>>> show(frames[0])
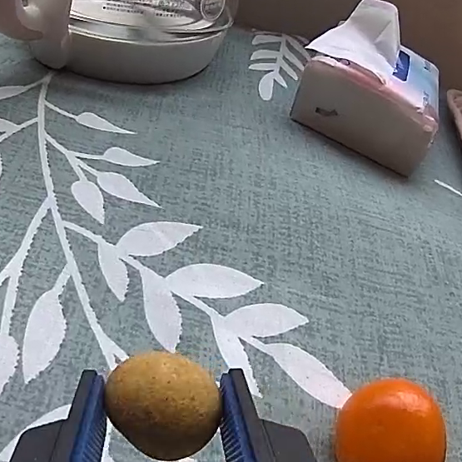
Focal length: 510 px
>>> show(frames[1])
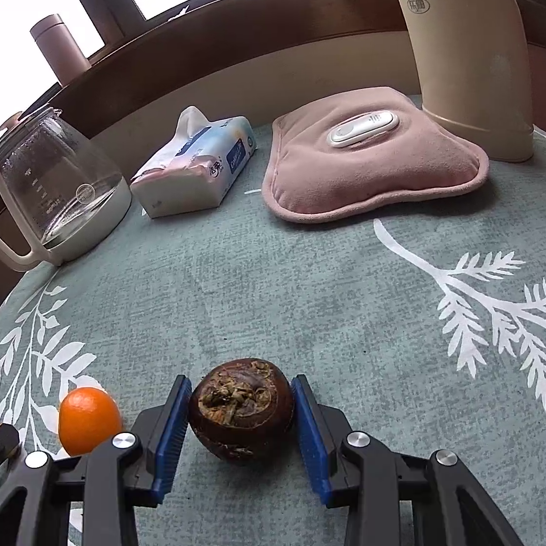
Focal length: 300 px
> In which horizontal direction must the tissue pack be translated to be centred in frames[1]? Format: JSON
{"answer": "right"}
